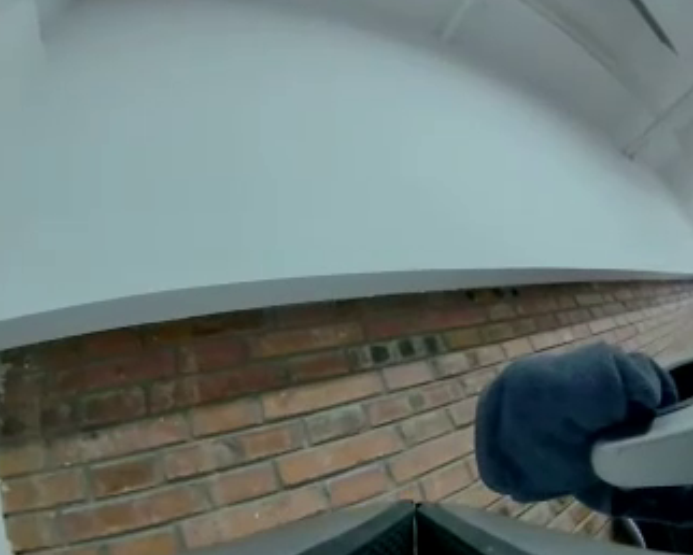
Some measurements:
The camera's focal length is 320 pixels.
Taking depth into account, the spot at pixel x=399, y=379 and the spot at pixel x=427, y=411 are 8.8 cm apart.
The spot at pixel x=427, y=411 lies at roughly 59.6 cm from the camera.
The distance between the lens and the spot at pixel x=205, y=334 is 57.1 cm.
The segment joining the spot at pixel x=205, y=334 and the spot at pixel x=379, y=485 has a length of 41.1 cm.
